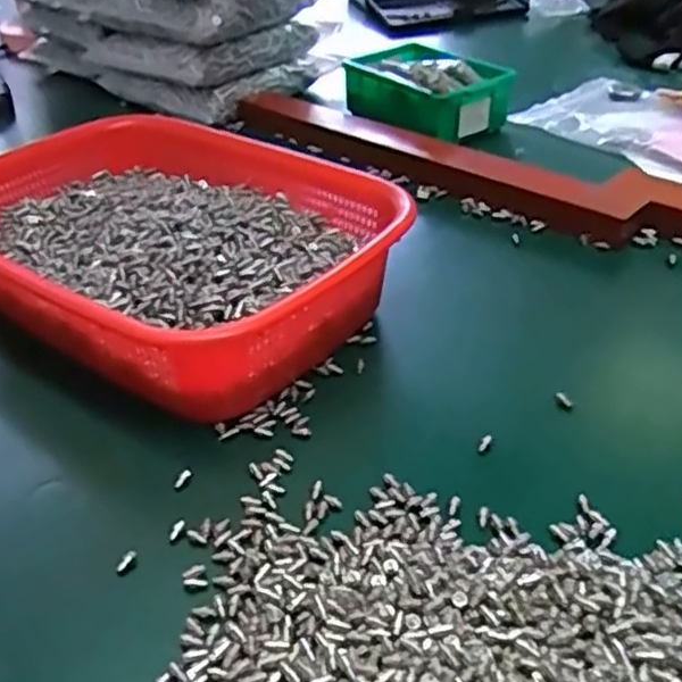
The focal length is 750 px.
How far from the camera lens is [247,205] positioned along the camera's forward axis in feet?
1.65

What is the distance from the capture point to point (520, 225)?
57.1cm

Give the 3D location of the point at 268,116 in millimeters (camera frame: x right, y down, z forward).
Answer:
(-73, -225, 756)

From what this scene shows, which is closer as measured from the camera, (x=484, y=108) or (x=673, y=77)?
(x=484, y=108)

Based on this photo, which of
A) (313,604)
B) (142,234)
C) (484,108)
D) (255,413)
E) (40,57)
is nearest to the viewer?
(313,604)

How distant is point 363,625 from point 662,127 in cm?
58.4

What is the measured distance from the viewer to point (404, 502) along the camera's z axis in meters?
0.35

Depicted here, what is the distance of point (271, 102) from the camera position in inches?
30.55

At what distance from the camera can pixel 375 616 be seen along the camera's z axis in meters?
0.29

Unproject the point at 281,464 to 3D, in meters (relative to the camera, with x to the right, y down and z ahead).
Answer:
(-0.030, 0.061, 0.372)

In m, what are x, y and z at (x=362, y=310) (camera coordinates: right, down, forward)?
(0.012, -0.018, 0.450)

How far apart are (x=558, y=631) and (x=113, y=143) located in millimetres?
452

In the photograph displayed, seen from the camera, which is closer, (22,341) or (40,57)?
(22,341)

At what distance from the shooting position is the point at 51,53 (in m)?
0.88

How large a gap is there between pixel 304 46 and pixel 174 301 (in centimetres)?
50.0

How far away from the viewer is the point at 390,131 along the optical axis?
0.68m

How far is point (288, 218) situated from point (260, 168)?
54 millimetres

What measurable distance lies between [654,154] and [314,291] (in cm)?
41.9

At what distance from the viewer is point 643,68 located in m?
0.85

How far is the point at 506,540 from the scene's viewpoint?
1.084ft

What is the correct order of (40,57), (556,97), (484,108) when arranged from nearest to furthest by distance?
(484,108) < (556,97) < (40,57)

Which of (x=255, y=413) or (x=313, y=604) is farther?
(x=255, y=413)

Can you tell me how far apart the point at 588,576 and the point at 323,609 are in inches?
4.23
